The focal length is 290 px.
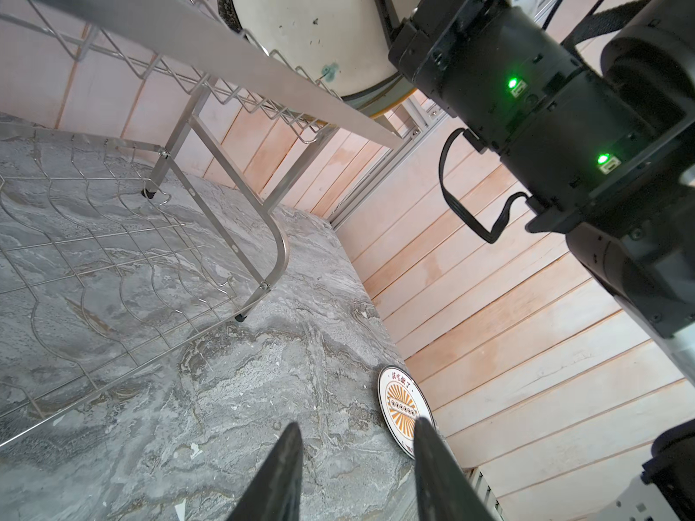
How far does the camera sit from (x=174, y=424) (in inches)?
12.02

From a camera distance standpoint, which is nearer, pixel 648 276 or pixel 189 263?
pixel 648 276

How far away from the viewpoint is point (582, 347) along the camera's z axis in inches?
22.41

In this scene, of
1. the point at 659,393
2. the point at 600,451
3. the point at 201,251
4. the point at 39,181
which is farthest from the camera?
the point at 600,451

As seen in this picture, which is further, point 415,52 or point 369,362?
point 369,362

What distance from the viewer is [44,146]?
1.278ft

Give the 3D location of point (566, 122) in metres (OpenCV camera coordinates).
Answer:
(0.099, -0.058, 0.129)

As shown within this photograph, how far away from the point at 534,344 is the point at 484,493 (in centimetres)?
32.3

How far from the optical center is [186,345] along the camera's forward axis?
36.3cm

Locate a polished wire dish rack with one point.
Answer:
(219, 49)

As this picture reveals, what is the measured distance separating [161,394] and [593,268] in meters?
0.398

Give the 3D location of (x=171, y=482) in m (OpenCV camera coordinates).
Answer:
(-0.164, 0.195, 0.276)

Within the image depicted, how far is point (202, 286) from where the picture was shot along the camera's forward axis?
0.428 m

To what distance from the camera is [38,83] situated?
1.240ft

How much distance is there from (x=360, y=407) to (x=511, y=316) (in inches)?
15.49

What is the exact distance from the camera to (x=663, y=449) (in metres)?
0.269

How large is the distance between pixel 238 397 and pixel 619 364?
26.92 inches

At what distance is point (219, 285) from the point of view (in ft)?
1.472
